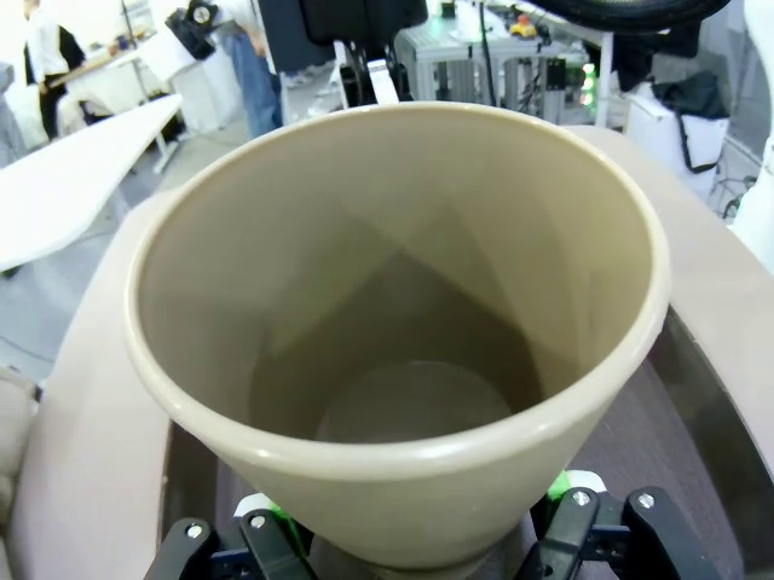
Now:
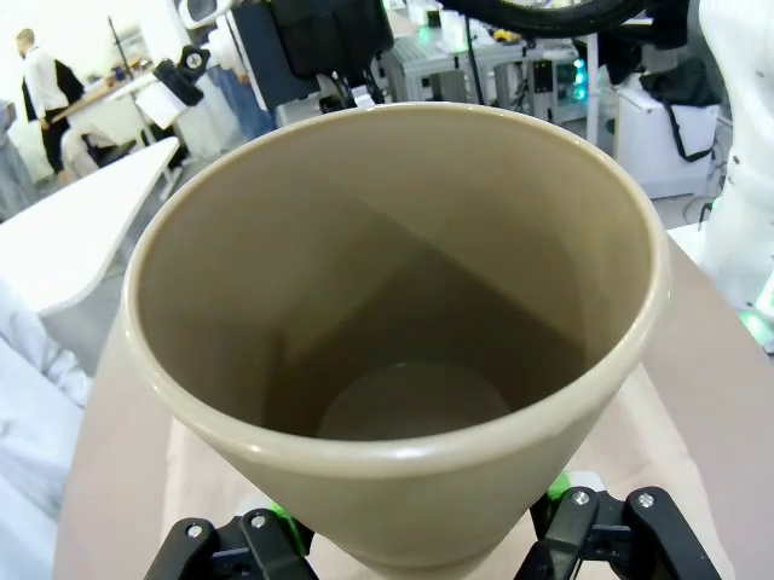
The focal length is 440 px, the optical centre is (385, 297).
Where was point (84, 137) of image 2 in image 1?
[81, 103]
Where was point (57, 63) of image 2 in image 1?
[61, 28]
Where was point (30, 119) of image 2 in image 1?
[29, 83]
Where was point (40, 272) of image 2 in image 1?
[22, 220]
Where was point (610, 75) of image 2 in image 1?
[620, 82]
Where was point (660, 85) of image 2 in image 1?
[672, 94]
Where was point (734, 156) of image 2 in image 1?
[773, 148]
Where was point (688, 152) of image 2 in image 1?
[695, 164]
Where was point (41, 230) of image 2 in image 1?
[29, 180]
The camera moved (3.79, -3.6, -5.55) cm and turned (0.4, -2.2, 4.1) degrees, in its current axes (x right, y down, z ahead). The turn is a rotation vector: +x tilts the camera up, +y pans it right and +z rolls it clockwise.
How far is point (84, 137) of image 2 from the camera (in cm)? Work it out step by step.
Same point in image 1: (81, 103)
Lens distortion: too large to triangulate
Depth ~ 250.5 cm
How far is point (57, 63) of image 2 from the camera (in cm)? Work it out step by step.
Same point in image 1: (61, 28)
Lens distortion: too large to triangulate
Depth ~ 265.7 cm
